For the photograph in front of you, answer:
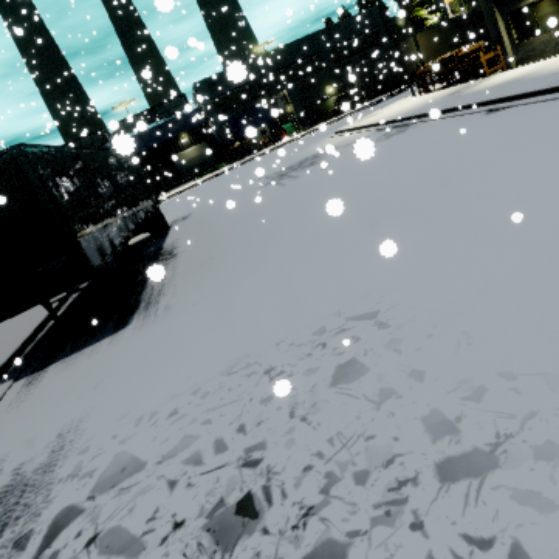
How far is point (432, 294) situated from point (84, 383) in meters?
5.85

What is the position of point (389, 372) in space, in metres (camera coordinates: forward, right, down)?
(4.64, 1.04, 0.85)

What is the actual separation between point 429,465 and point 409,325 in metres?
2.02

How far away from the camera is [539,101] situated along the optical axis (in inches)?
519

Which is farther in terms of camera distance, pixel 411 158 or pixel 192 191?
pixel 192 191

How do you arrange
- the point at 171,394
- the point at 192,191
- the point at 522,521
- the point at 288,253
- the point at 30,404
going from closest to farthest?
the point at 522,521, the point at 171,394, the point at 30,404, the point at 288,253, the point at 192,191

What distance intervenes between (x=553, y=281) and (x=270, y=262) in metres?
6.19

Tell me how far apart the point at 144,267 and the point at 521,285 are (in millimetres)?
13632

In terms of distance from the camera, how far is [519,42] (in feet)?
71.9

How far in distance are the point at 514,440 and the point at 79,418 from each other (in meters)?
5.79

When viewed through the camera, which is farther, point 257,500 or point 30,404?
point 30,404

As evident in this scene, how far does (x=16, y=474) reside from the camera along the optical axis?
252 inches

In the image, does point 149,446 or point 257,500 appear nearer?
point 257,500

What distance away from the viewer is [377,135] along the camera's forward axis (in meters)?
22.8

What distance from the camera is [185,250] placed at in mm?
16305

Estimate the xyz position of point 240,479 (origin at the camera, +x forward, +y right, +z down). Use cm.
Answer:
(426, -30, 163)

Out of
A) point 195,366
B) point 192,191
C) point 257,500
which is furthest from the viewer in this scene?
point 192,191

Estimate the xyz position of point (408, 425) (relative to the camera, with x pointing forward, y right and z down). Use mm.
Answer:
(3866, 1007, 1116)

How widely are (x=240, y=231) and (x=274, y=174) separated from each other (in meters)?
12.4

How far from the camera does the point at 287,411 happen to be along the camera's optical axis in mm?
4850

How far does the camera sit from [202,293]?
10.3 m

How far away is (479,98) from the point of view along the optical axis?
17384mm

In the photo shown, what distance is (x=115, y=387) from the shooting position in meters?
7.57
